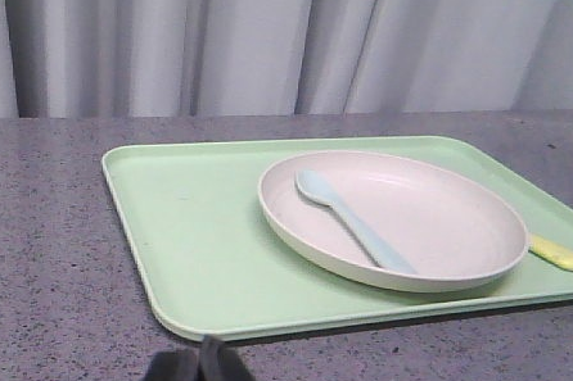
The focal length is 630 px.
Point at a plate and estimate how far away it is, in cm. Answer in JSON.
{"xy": [458, 234], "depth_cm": 49.2}
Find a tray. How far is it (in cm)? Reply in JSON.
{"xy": [221, 276], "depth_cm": 42.9}
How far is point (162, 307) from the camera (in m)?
0.395
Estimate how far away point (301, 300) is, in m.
0.411
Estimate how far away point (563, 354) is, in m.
0.389
